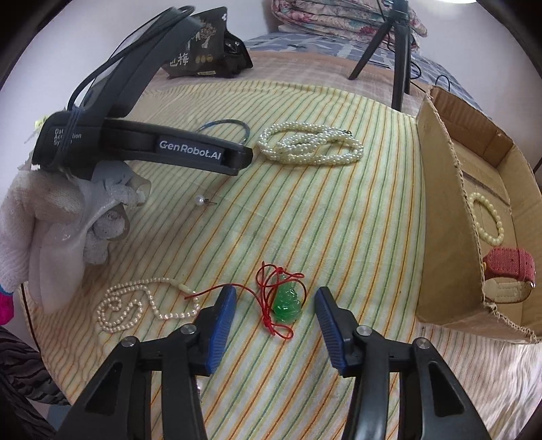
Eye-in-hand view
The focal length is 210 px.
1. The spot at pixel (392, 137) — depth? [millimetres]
roughly 179 mm
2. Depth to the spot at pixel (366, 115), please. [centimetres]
roughly 20.0 cm
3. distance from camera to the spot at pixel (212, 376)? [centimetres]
roughly 9.9 cm
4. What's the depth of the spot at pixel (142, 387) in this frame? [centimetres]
roughly 4.6 cm
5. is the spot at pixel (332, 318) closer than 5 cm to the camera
no
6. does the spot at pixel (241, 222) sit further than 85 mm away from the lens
yes
